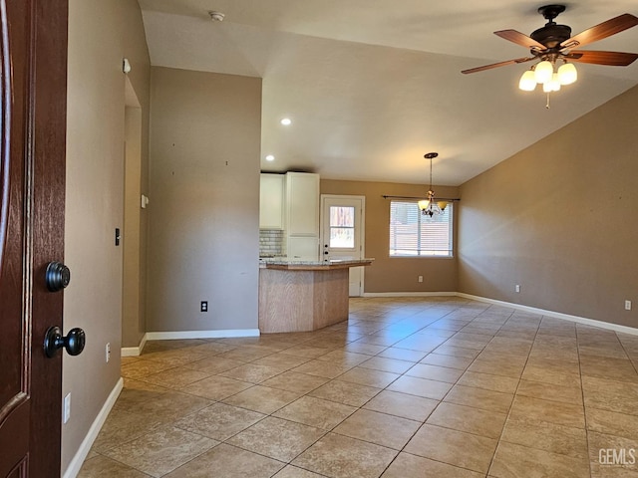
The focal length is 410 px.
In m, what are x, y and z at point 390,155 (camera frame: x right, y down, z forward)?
(1.25, -1.46, 7.24)

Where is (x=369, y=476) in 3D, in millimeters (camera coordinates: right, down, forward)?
(237, 1118, 1938)

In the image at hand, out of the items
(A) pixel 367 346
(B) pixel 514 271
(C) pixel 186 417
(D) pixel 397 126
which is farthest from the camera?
(B) pixel 514 271

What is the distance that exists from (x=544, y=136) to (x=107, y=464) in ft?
23.3

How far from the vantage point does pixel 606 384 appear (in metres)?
3.34

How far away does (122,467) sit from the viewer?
1998mm

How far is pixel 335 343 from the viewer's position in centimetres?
453

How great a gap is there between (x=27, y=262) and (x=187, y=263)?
393 centimetres

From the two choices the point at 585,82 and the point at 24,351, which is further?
the point at 585,82

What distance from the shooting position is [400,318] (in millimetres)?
6176

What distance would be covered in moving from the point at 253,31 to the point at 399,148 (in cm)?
361

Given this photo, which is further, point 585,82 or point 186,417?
point 585,82

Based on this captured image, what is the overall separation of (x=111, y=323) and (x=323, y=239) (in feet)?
18.5

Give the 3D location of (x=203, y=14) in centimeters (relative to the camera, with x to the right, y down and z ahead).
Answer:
(-102, -200, 366)

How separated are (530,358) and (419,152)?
4.08 m

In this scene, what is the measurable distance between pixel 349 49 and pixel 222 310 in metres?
3.15

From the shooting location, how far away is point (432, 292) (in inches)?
349

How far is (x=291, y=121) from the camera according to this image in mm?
5941

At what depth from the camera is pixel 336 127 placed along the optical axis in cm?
614

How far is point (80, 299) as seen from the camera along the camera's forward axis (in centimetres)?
202

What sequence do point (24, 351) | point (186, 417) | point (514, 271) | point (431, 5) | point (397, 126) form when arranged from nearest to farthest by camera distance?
point (24, 351) → point (186, 417) → point (431, 5) → point (397, 126) → point (514, 271)

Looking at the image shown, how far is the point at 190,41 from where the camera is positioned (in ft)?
13.4

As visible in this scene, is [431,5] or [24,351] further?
[431,5]
